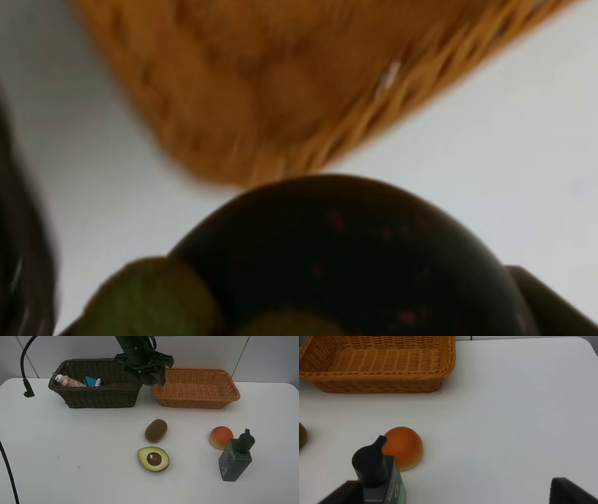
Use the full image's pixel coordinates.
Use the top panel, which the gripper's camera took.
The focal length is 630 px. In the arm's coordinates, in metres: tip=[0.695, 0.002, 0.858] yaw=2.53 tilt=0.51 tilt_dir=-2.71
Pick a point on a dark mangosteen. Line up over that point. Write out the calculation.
Dark mangosteen: at (369, 272)
Going straight down, the gripper lands at: (322, 289)
Offset right in the picture ~ -0.006 m (measured parallel to the ground, though from here the point appears right of the landing spot)
Offset up in the picture ~ 0.010 m
Picture right, in the arm's axes = (cos(yaw), sin(yaw)) = (cos(2.53), sin(2.53)) = (-0.819, 0.574)
Picture up, in the arm's axes = (-sin(yaw), cos(yaw)) = (-0.574, -0.819)
Move = offset right * picture right + offset up * picture up = -0.006 * (-0.819, 0.574) + 0.010 * (-0.574, -0.819) = (-0.001, -0.012) m
Goal = tip + move = (0.695, 0.002) + (-0.001, -0.012) = (0.694, -0.010) m
Distance to move = sqrt((-0.001)**2 + (-0.012)**2) = 0.012 m
Lined up to begin with (within 0.02 m)? 0.012 < 0.02, so yes
